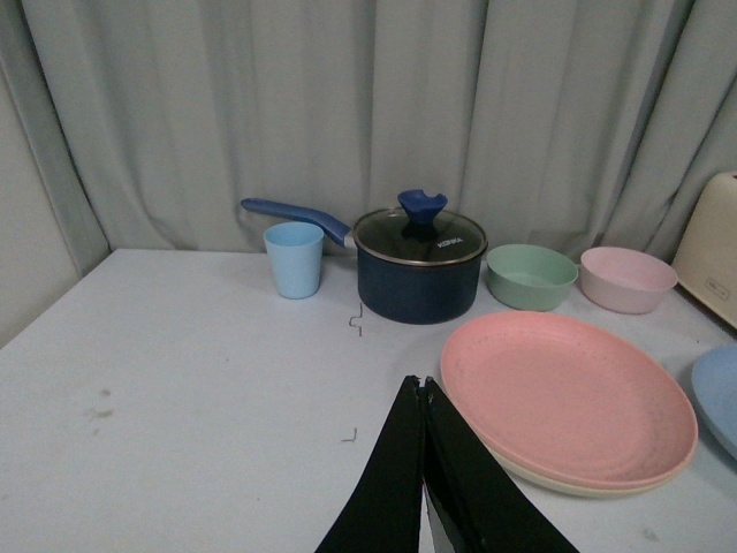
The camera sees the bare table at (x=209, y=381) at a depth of 47.4 centimeters.
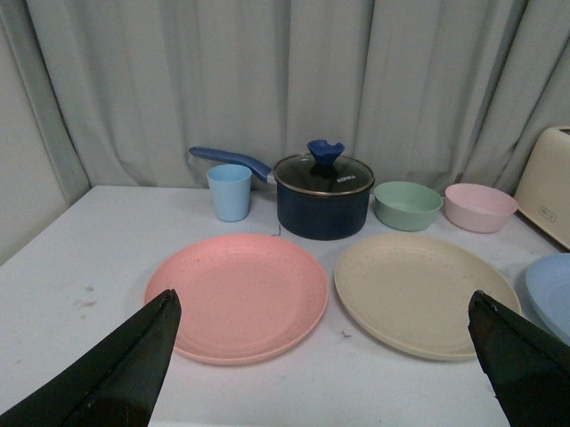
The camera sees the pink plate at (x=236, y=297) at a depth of 45.8 centimeters.
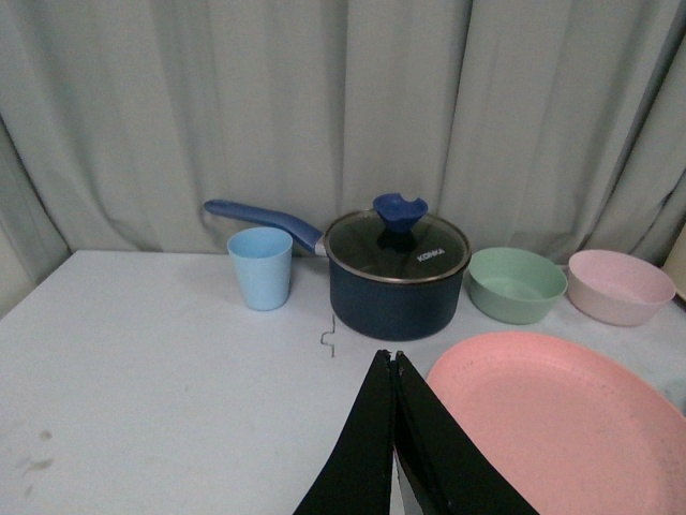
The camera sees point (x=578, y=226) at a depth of 57.7 centimeters.
